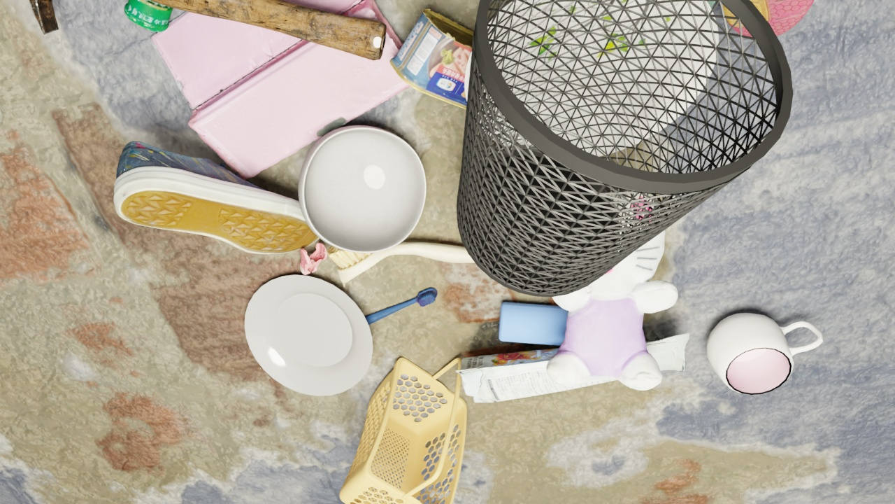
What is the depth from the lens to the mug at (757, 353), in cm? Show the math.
Edge pixels: (706, 342), (822, 342)
Physical size parallel to the image plane ~ 13.6 cm
Size in pixels = 822 - 706 = 116 px
Focal length ~ 640 px
Depth = focal length * physical size / size in pixels = 640 * 13.6 / 116 = 75.0 cm
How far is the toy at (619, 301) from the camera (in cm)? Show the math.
Edge pixels: (651, 240), (651, 389)
Physical size parallel to the image plane ~ 16.0 cm
Size in pixels = 389 - 240 = 149 px
Depth = focal length * physical size / size in pixels = 640 * 16.0 / 149 = 68.7 cm
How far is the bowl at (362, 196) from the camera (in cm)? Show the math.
Edge pixels: (298, 188), (426, 188)
Physical size parallel to the image plane ~ 13.6 cm
Size in pixels = 426 - 298 = 128 px
Depth = focal length * physical size / size in pixels = 640 * 13.6 / 128 = 68.0 cm
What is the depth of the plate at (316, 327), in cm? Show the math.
Edge pixels: (245, 336), (372, 336)
Physical size parallel to the image plane ~ 16.3 cm
Size in pixels = 372 - 245 = 127 px
Depth = focal length * physical size / size in pixels = 640 * 16.3 / 127 = 82.1 cm
